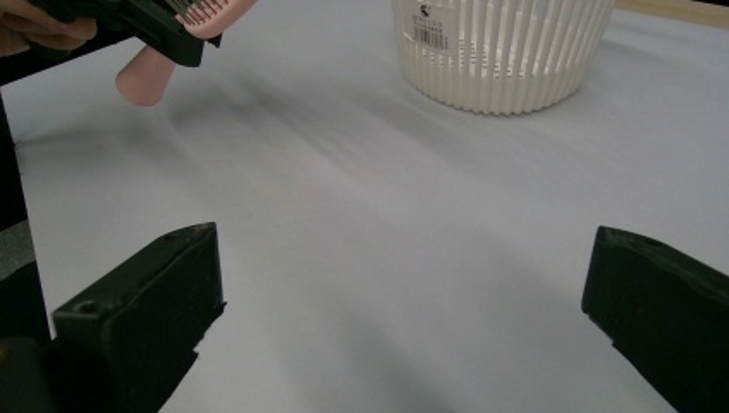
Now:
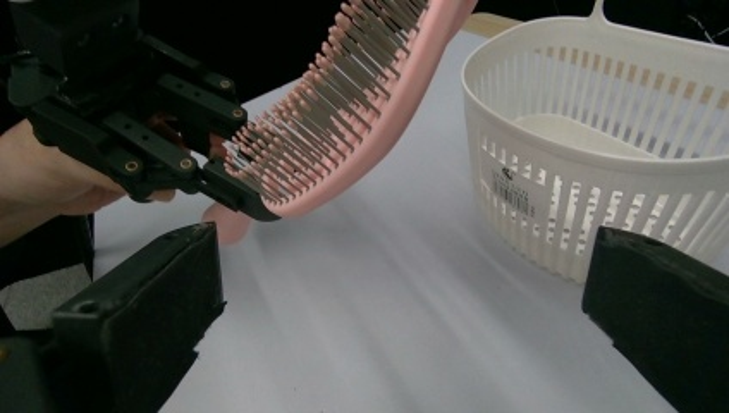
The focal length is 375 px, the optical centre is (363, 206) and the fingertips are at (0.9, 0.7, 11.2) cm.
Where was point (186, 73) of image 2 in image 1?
out of view
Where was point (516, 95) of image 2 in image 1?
out of view
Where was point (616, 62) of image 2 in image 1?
out of view
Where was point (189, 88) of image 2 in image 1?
out of view
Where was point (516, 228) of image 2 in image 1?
[434, 69]
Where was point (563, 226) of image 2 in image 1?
[470, 47]
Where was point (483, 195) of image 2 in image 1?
[407, 51]
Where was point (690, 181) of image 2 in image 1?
out of view
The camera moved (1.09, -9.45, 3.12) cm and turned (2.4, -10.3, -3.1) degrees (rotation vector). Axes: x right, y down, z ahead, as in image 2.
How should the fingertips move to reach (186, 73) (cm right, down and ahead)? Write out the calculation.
In image 1: out of view, so can't triangulate
Depth ≈ 19.9 cm
Right of the camera = (x − centre x) × depth / focal length = (186 − 363) × 19.9 / 375 = -9.4 cm
Down from the camera = (y − centre y) × depth / focal length = (73 − 206) × 19.9 / 375 = -7.1 cm
From the fingertips = (right, down, depth) − fingertips = (-9.4, -7.1, 19.9) − (0.9, 0.7, 11.2) = (-10.3, -7.8, 8.7) cm
Between the fingers? no
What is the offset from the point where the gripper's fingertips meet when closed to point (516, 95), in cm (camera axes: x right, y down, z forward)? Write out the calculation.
In image 1: out of view, so can't triangulate
Depth ≈ 28.0 cm
Right of the camera = (x − centre x) × depth / focal length = (516 − 363) × 28.0 / 375 = 11.4 cm
Down from the camera = (y − centre y) × depth / focal length = (95 − 206) × 28.0 / 375 = -8.3 cm
From the fingertips = (right, down, depth) − fingertips = (11.4, -8.3, 28.0) − (0.9, 0.7, 11.2) = (10.5, -9.0, 16.8) cm
Between the fingers? no
